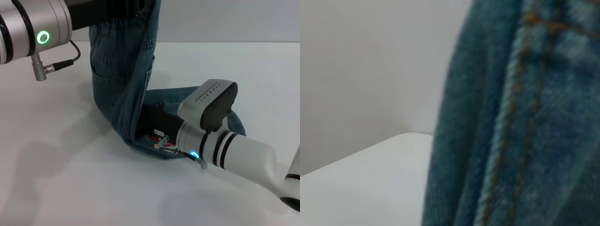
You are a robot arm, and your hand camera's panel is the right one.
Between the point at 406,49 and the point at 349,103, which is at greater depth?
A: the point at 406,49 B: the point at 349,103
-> B: the point at 349,103
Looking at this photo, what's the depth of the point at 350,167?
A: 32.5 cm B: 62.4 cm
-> B: 62.4 cm
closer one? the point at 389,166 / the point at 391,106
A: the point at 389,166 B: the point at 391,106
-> A: the point at 389,166
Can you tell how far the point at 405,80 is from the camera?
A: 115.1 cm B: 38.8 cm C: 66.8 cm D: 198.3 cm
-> C: 66.8 cm
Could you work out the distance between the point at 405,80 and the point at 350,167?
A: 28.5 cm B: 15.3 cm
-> B: 15.3 cm
